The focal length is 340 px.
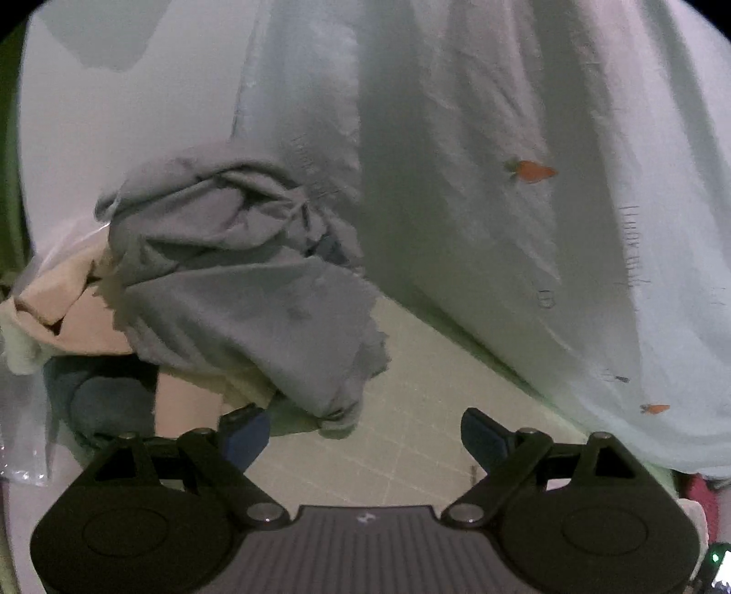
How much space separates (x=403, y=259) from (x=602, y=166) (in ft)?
0.971

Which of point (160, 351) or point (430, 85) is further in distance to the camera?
point (430, 85)

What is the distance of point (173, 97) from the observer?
34.4cm

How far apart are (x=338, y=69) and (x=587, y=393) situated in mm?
597

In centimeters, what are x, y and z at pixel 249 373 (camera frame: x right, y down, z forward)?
(-10.5, 4.2, 28.1)

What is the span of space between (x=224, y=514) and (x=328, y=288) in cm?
28.7

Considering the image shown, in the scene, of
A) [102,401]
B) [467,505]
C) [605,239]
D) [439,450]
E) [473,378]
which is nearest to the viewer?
[467,505]

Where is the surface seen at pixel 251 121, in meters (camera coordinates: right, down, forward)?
(-0.196, -0.336, 0.464)

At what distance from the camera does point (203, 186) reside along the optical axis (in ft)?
0.699

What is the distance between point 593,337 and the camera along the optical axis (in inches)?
15.32

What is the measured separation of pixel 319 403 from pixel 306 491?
0.297ft

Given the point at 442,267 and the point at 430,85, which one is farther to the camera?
the point at 442,267

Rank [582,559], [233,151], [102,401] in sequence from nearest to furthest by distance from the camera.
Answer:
1. [582,559]
2. [102,401]
3. [233,151]

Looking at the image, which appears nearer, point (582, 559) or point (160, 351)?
point (582, 559)

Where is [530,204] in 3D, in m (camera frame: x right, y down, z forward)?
(0.181, -0.137, 0.339)

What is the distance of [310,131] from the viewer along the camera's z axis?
428mm

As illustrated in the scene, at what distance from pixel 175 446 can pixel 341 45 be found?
19.12 inches

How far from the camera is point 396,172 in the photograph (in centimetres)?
40.0

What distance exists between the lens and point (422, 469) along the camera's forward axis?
0.372 meters

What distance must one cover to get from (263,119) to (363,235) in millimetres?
257

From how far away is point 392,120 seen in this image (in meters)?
0.366

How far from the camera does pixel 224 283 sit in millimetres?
235

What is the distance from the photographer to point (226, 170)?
0.751 ft
